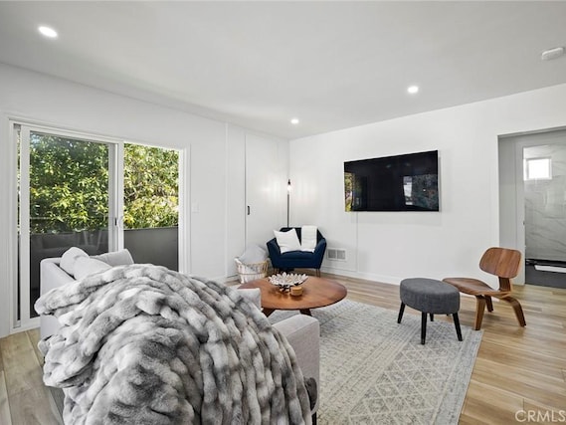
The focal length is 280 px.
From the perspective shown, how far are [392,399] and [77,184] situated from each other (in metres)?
3.71

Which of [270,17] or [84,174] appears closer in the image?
[270,17]

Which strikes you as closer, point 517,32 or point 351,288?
point 517,32

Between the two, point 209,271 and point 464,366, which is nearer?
point 464,366

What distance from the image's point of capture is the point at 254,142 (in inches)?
197

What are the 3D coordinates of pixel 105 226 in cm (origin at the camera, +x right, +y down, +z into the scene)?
(-214, 17, 348)

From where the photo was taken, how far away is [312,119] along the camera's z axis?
436cm

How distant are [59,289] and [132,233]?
2892mm

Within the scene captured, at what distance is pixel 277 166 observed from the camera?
543 centimetres

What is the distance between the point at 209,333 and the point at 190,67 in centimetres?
270

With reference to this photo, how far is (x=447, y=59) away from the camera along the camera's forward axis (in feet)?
8.29

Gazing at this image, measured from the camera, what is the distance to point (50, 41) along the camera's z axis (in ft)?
7.78

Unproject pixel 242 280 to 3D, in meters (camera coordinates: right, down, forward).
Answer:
(-0.63, 1.06, 4.38)

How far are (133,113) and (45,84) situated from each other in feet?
2.76

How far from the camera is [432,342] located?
2368 mm

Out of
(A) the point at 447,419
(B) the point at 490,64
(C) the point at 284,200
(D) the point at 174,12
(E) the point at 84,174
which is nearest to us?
(A) the point at 447,419

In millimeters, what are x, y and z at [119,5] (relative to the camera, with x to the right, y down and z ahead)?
(-1100, -1403, 1938)

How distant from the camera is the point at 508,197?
13.0ft

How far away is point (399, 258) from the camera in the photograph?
165 inches

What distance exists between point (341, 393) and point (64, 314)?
159 cm

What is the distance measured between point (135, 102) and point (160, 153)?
3.22 ft

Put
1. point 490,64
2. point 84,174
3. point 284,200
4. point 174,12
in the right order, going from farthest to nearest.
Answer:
point 284,200 → point 84,174 → point 490,64 → point 174,12

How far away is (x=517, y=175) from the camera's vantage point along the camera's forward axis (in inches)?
152
